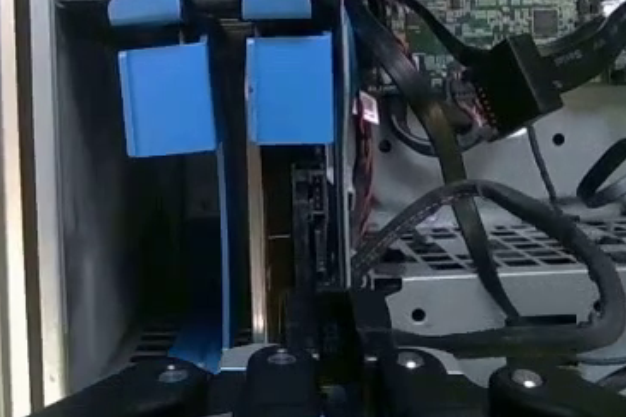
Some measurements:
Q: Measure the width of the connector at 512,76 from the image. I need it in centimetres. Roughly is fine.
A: 3 cm.
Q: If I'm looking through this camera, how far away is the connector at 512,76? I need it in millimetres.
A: 272 mm.
